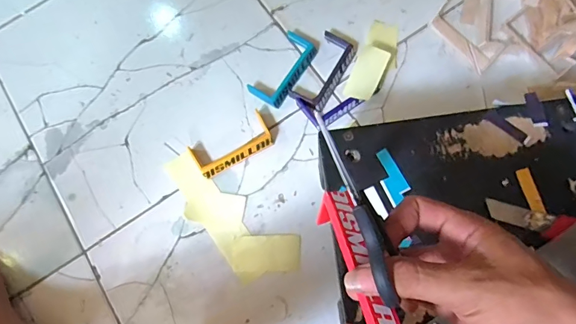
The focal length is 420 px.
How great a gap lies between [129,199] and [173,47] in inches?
9.19

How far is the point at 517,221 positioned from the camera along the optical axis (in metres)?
0.391

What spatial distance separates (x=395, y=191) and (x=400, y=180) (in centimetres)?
1.2

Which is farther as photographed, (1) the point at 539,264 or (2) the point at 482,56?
(2) the point at 482,56

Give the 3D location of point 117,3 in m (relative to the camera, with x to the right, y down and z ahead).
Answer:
(-0.267, -0.249, 0.657)

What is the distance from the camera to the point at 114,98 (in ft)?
2.013

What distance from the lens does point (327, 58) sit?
59.5 cm

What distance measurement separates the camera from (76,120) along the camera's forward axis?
610 millimetres

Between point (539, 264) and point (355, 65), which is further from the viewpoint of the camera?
point (355, 65)

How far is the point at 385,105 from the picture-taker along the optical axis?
0.576m

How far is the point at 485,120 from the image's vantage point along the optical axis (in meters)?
0.423

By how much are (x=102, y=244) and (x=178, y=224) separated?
0.345 feet

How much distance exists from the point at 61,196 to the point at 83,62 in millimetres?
205

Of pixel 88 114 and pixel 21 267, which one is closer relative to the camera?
pixel 21 267

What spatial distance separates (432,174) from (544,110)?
13.2 centimetres

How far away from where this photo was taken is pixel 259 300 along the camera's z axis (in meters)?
0.518

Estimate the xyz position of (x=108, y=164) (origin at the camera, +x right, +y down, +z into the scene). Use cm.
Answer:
(-25.2, 0.4, 58.7)

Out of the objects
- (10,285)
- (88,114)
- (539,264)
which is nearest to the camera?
(539,264)

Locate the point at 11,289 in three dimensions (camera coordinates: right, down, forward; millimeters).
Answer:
(-354, 164, 538)

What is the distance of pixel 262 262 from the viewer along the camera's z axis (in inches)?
20.90

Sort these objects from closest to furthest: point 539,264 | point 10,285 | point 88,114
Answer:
point 539,264
point 10,285
point 88,114

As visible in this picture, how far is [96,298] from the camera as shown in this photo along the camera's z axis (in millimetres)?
536

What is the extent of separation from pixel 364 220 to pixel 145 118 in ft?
1.483
